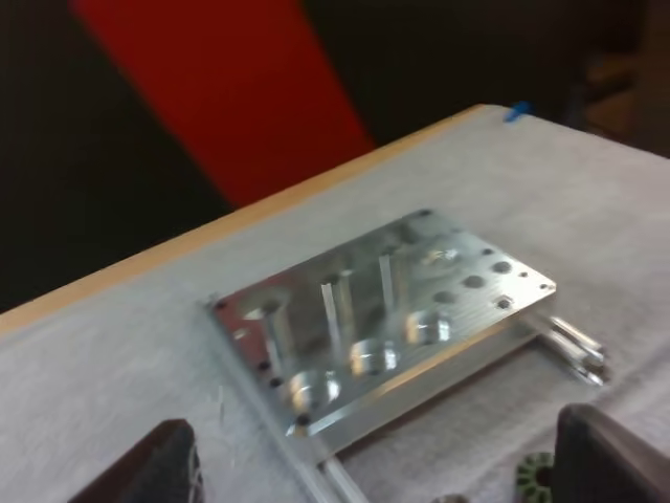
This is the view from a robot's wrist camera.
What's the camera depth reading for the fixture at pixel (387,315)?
approximately 50.5 centimeters
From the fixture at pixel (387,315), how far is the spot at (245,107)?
approximately 66.2 centimeters
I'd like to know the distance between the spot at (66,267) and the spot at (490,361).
approximately 75.4 centimeters
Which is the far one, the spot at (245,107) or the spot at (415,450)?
the spot at (245,107)
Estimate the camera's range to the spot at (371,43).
approximately 112.9 centimeters
